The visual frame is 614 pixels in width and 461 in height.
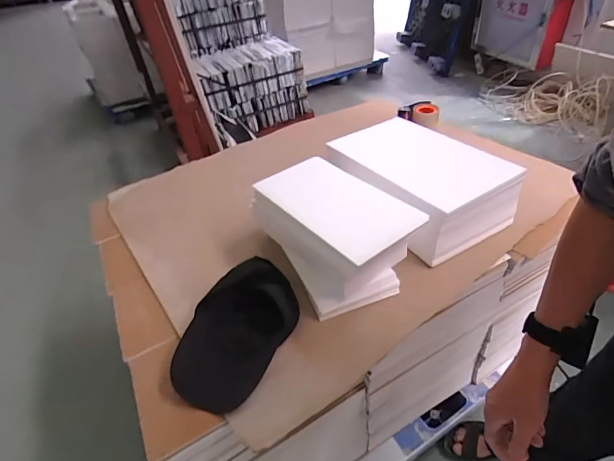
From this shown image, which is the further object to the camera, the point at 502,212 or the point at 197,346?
the point at 502,212

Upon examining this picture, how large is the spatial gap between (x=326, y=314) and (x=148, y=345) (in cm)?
33.8

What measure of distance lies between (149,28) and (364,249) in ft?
4.773

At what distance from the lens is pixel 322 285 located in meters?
0.734

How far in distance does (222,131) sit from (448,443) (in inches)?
73.29

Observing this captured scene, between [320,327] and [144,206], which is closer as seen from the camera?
[320,327]

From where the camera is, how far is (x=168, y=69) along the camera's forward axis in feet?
5.355

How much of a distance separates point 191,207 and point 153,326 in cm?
41.1

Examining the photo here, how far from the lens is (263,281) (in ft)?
2.452

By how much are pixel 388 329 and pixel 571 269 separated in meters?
0.374

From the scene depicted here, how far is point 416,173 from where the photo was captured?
1.012 m

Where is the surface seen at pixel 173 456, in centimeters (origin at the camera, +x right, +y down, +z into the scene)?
(-19.8, 33.7, 59.5)

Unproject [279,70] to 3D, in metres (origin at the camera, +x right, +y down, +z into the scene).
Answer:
(-0.172, -1.025, 2.487)

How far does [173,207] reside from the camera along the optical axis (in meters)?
1.121

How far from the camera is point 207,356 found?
66.4cm

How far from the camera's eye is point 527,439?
47.9cm

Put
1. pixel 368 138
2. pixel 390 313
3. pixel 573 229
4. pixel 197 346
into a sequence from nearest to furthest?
1. pixel 573 229
2. pixel 197 346
3. pixel 390 313
4. pixel 368 138

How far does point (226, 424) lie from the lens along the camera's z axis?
2.007 ft

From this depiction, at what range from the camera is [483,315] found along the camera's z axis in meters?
0.888

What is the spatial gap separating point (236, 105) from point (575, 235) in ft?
7.709

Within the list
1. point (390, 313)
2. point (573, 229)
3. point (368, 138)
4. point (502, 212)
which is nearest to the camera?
point (573, 229)

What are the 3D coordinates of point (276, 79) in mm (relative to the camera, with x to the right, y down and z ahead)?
(-190, -972, 2508)

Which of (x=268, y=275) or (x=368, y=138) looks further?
(x=368, y=138)
